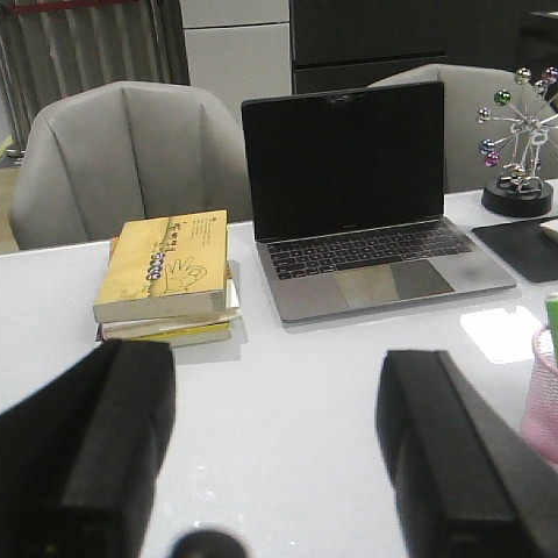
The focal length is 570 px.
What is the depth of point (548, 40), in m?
2.21
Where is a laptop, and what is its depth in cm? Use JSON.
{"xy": [345, 165], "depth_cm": 84.0}
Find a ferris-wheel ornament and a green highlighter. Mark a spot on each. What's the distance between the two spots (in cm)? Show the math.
Ferris-wheel ornament: pixel (519, 194), depth ≈ 90.0 cm
Green highlighter: pixel (557, 314), depth ≈ 48.0 cm
Difference across the image ≈ 20.2 cm
Depth difference = 90.0 − 48.0 = 42.0 cm
Straight-line distance = √(difference across the image² + depth difference²) = √(20.2² + 42.0²) = 46.6 cm
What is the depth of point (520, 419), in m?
0.54
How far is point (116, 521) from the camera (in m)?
0.08
